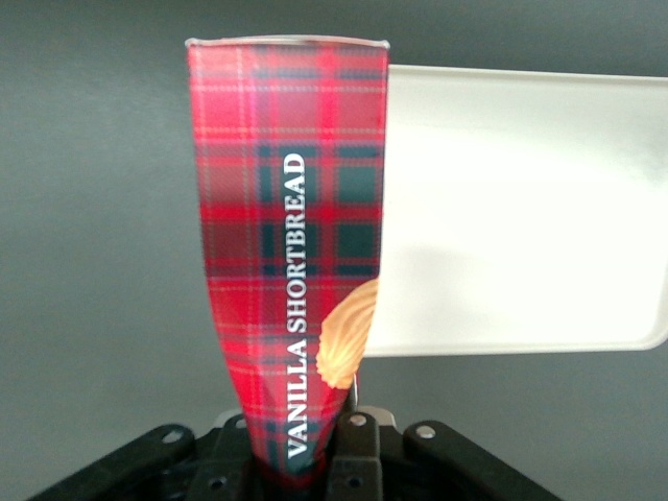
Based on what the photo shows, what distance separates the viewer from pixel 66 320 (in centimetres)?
37.3

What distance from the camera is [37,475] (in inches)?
15.65

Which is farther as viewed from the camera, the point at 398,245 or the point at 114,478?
the point at 398,245

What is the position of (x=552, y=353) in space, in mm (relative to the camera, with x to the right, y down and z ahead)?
(227, 102, 424)

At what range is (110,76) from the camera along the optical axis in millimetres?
339

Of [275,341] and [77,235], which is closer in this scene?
[275,341]

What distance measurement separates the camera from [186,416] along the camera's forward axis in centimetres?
40.1

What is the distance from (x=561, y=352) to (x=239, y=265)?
43.6cm

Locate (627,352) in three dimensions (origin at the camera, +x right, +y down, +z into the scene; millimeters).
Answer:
(312, 103, 431)

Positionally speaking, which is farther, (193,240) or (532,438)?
(532,438)

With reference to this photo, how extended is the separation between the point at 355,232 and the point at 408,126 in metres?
0.31

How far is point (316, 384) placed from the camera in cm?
9.3

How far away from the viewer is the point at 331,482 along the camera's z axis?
84 millimetres

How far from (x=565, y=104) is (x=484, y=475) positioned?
38.8cm

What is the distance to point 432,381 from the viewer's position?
1.369ft

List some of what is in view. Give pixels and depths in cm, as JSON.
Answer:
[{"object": "box", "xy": [287, 230], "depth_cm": 8.6}]

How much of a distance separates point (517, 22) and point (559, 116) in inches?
3.68

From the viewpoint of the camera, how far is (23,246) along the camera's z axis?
358 mm
